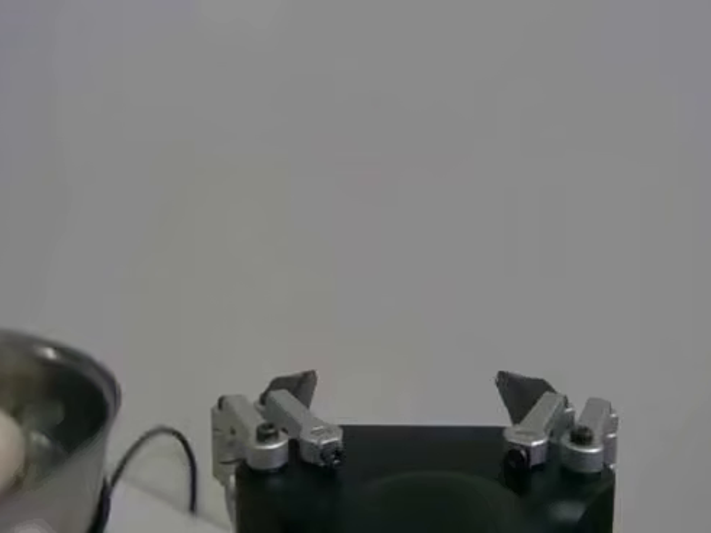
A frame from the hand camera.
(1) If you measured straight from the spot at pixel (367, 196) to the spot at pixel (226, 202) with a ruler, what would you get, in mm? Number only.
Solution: 164
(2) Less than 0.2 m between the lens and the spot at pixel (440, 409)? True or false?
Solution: False
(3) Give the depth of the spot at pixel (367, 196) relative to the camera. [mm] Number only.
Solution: 452
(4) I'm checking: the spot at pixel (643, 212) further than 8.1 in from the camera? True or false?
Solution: True
